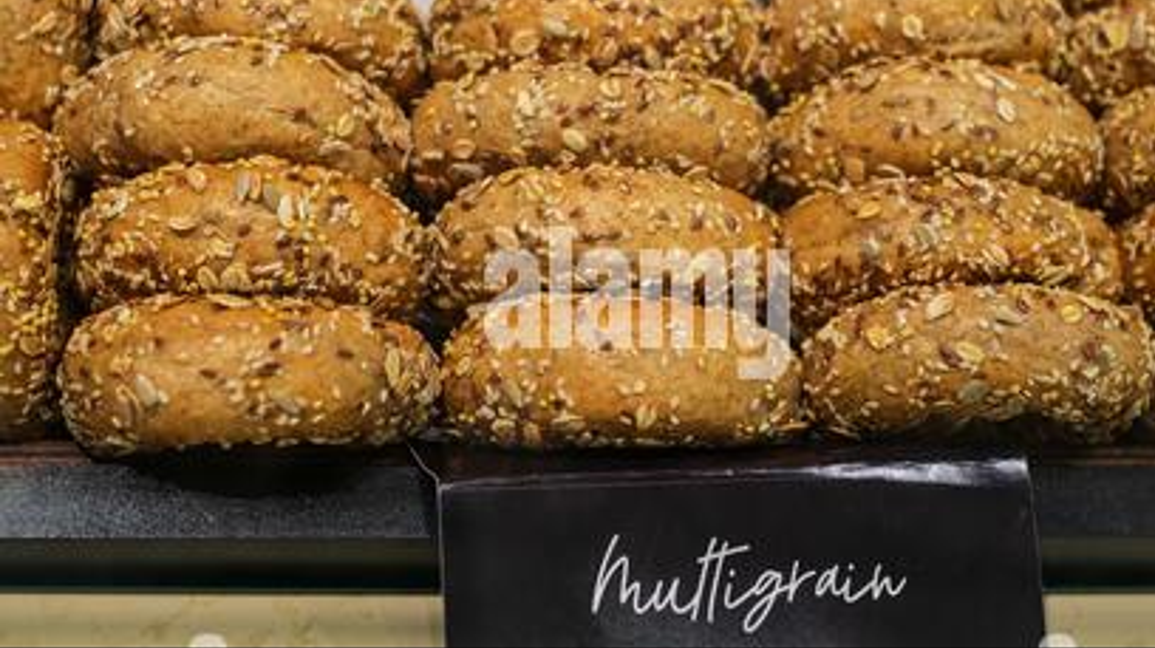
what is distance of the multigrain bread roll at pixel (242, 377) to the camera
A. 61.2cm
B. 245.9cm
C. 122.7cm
A
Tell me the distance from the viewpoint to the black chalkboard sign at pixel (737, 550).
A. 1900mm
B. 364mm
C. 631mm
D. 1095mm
C
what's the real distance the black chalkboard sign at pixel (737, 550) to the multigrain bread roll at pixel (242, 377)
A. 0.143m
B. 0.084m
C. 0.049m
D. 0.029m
A
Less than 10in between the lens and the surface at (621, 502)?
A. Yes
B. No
B
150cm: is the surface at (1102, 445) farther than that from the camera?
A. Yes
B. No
B
